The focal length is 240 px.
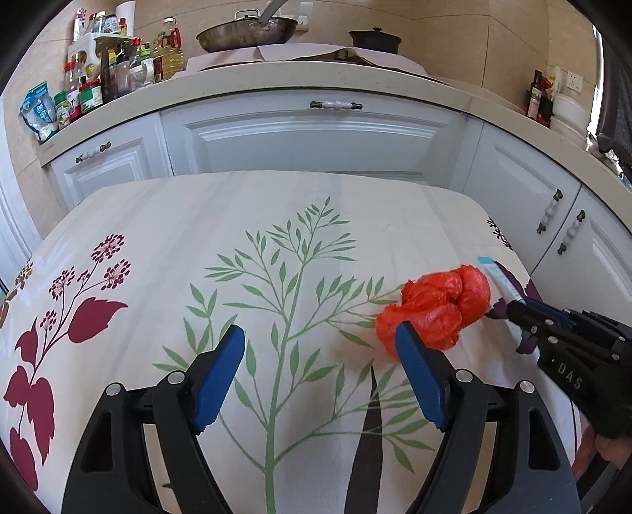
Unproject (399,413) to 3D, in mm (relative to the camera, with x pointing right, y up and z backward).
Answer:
(48, -89, -121)

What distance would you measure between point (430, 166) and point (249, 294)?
2.224ft

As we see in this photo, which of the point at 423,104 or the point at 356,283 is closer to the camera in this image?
the point at 356,283

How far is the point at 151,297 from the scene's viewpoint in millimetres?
171

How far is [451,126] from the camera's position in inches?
21.28

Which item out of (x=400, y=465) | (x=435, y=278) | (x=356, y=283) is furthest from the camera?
(x=356, y=283)

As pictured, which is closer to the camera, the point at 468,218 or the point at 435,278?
the point at 435,278

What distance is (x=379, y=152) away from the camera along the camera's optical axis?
0.572 m

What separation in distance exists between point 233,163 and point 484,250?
0.527 meters

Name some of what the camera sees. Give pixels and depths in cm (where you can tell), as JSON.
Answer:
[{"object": "counter", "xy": [166, 222], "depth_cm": 24.8}, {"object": "white-and-teal sachet", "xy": [499, 279]}, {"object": "crumpled red plastic bag", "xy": [435, 307], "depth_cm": 12.7}]

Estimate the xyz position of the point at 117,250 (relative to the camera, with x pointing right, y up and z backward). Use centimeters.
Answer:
(-23.7, 1.8, -21.1)

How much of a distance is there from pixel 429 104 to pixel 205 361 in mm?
697

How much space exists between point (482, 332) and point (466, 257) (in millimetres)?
91

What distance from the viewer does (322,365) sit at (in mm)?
144

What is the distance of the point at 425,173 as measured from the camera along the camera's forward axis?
0.652m

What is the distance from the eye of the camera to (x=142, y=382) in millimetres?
119

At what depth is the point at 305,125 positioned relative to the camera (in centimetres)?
48.4

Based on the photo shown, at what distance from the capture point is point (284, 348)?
15.1 cm
